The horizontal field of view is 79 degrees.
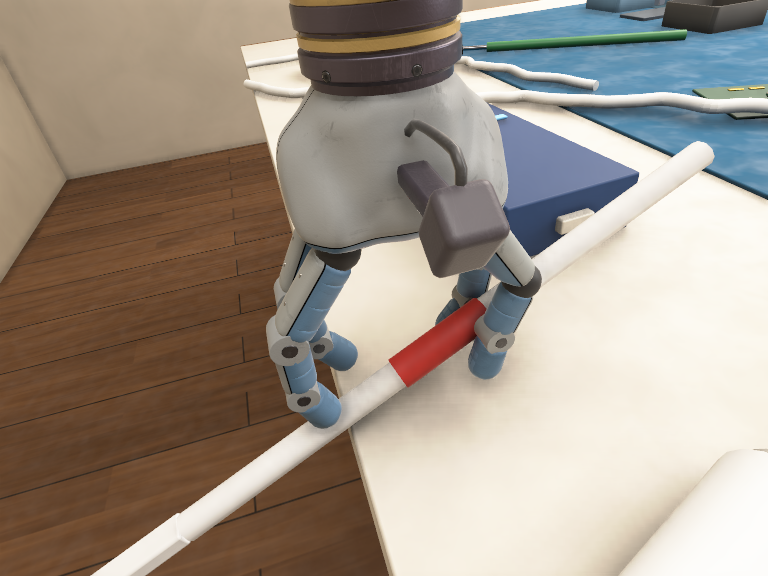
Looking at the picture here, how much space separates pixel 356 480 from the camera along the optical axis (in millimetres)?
1061

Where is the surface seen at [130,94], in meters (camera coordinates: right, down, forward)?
(-1.404, -1.072, 2.601)

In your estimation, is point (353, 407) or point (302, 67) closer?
point (302, 67)

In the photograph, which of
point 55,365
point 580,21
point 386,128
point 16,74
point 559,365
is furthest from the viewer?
point 16,74

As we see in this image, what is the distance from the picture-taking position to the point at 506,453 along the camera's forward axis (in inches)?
9.45

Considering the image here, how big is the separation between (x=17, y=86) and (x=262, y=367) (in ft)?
7.45

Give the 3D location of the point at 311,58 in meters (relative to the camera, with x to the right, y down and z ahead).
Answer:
(-0.024, -0.076, 0.156)

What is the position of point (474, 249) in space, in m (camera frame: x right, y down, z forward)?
(0.024, -0.010, 0.123)

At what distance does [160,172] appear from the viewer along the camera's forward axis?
2.71 meters

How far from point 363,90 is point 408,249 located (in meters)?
0.25

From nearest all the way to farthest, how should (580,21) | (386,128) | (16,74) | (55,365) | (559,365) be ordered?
(386,128) → (559,365) → (580,21) → (55,365) → (16,74)

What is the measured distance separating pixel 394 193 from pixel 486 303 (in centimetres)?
11.3

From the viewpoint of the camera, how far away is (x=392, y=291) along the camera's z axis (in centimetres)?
35.7

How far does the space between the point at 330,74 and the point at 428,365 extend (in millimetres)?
156

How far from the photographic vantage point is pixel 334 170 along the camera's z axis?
0.556 feet

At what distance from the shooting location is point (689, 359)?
0.28 metres

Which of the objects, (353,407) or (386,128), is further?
(353,407)

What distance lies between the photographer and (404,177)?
0.16 metres

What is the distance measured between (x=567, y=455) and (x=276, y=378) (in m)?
1.18

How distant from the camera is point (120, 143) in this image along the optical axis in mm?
2723

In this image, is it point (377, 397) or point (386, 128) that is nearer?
point (386, 128)

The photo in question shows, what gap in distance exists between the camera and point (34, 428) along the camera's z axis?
127.1cm

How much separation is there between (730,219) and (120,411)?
1.41m
